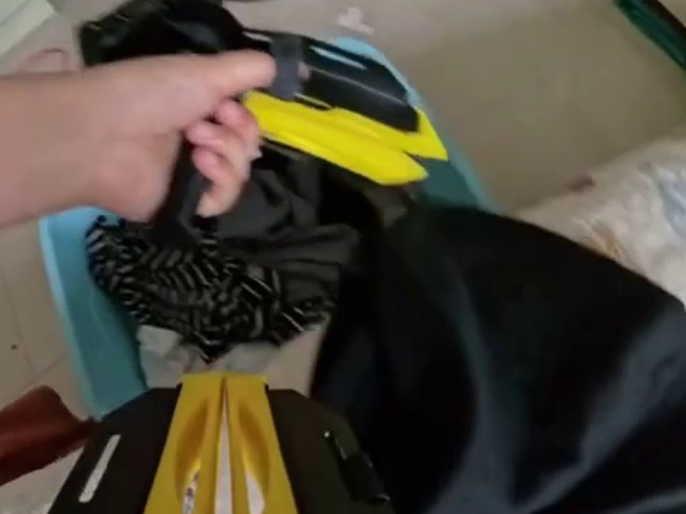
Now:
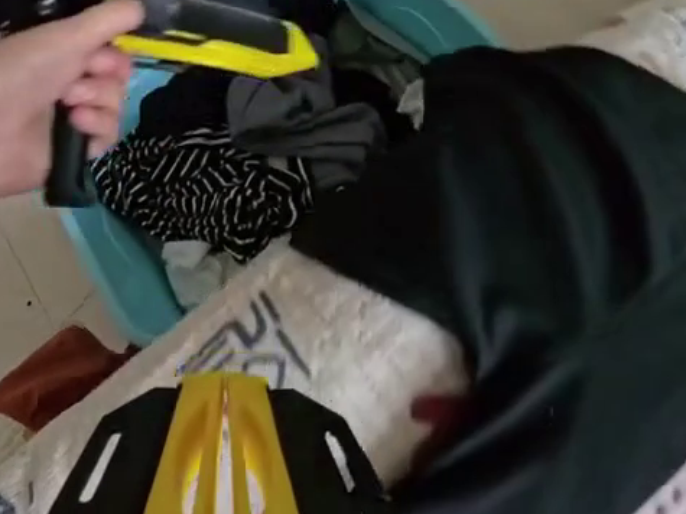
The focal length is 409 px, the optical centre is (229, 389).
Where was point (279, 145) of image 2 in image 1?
[260, 254]
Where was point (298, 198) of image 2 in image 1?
[267, 309]
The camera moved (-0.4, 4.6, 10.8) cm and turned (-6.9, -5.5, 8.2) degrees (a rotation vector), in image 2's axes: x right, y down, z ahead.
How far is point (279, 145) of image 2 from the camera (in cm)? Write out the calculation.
Same point in image 1: (260, 254)
Lens distortion: too large to triangulate
Estimated depth: about 53.3 cm
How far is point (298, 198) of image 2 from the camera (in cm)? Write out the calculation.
Same point in image 1: (267, 309)
Lens distortion: too large to triangulate
Estimated depth: about 51.3 cm
